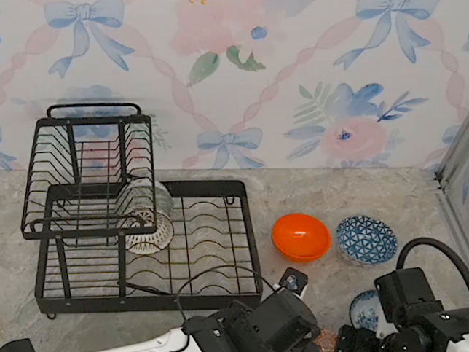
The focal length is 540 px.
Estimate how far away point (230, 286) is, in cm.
103.5
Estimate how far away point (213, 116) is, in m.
1.152
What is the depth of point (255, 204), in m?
1.176
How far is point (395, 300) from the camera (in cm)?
70.9
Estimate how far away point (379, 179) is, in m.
1.215
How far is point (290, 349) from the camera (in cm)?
64.2
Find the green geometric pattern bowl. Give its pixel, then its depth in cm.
(160, 197), 109.6 cm
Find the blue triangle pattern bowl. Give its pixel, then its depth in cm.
(361, 240), 109.3 cm
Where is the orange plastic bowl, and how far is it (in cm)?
(296, 237), 108.0 cm
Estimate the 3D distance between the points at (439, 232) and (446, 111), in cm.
25.3
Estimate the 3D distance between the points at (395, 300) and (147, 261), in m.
0.491
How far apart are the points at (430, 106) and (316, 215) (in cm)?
31.7
